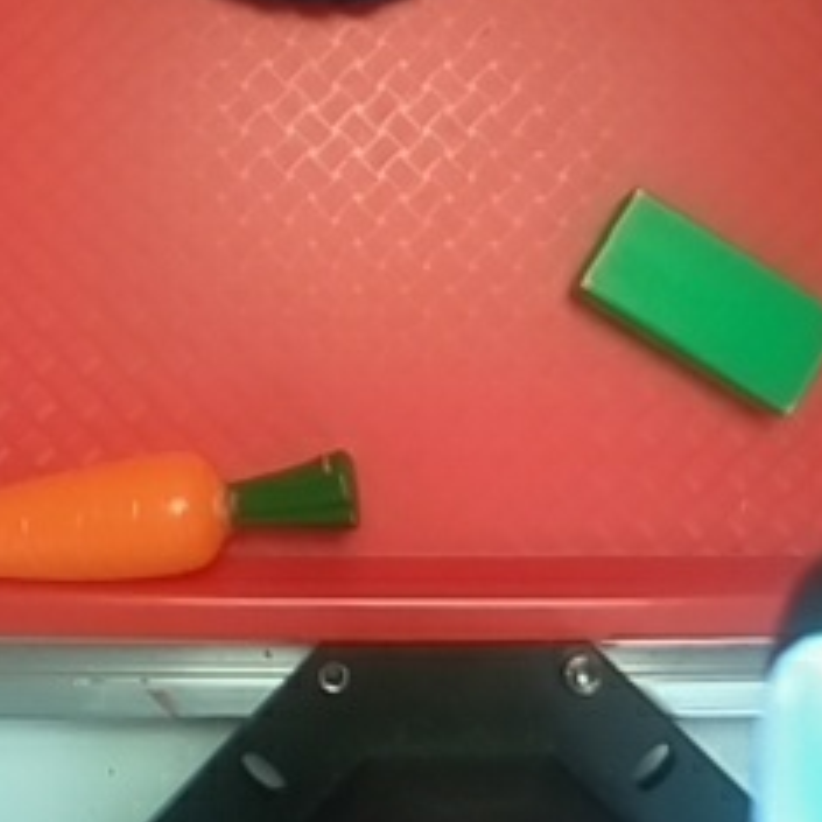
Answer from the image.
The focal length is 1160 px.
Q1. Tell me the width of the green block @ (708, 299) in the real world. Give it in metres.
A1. 0.031 metres

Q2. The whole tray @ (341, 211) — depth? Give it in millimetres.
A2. 293 millimetres

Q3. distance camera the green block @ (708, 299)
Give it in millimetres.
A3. 281 millimetres

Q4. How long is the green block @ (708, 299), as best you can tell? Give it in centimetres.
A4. 6.2 centimetres

